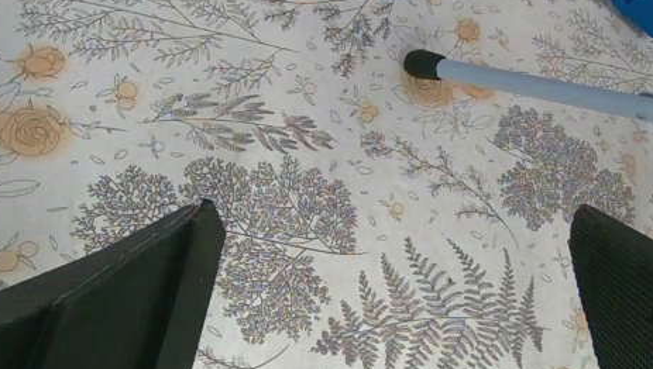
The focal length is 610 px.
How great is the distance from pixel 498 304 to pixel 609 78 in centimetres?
21.0

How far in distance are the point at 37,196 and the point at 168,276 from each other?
23.9cm

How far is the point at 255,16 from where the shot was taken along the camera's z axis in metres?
0.383

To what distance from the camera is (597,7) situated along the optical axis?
468 mm

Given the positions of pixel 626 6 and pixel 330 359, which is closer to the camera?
pixel 330 359

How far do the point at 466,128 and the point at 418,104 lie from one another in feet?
0.127

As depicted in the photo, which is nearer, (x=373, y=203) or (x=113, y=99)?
(x=113, y=99)

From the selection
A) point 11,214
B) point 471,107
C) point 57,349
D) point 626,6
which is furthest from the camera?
point 626,6

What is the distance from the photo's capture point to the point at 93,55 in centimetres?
35.2

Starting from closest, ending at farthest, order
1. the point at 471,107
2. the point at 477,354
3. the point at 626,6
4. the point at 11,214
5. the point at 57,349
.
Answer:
the point at 57,349 → the point at 11,214 → the point at 477,354 → the point at 471,107 → the point at 626,6

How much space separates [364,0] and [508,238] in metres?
0.190

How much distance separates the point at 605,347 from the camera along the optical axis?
0.393ft

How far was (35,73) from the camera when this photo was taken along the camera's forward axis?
0.342 meters

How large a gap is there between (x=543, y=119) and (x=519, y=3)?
0.093 meters

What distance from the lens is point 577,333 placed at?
407 mm

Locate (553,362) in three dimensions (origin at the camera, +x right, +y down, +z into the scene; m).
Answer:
(0.152, 0.119, 0.398)

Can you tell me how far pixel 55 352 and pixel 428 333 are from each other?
0.316 metres

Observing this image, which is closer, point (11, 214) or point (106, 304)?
point (106, 304)

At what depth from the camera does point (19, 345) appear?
0.079 metres

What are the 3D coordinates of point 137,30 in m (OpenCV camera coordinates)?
(-0.109, -0.091, 0.361)

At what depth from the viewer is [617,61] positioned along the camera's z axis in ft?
1.522

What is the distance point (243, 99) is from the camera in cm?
37.1

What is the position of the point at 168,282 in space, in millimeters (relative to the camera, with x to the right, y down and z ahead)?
(-30, 19, 124)
